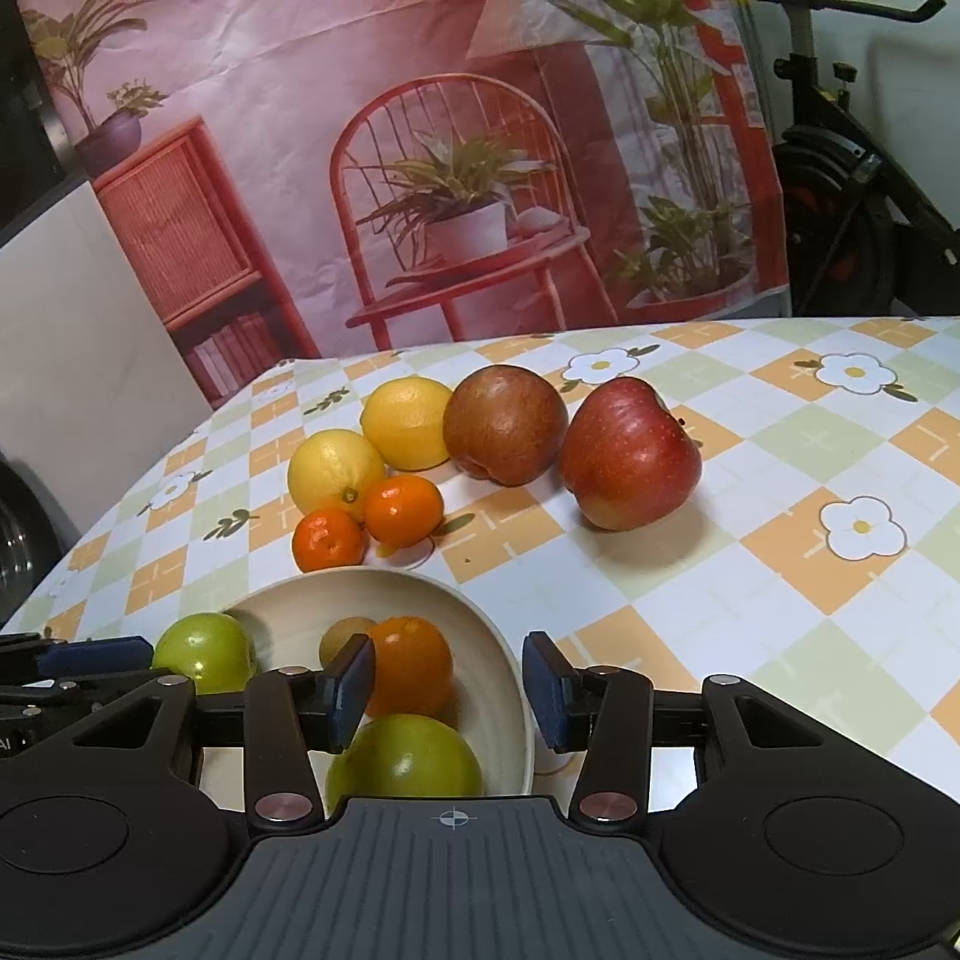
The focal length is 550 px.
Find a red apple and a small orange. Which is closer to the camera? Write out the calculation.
Red apple: at (630, 464), depth ≈ 20.6 cm
Small orange: at (326, 537), depth ≈ 27.0 cm
Comparison: 20.6 < 27.0
Answer: red apple
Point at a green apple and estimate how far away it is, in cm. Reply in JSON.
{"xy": [405, 755], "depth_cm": 14.0}
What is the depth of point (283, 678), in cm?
10.2
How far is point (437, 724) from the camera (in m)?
0.152
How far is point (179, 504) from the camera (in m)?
0.448
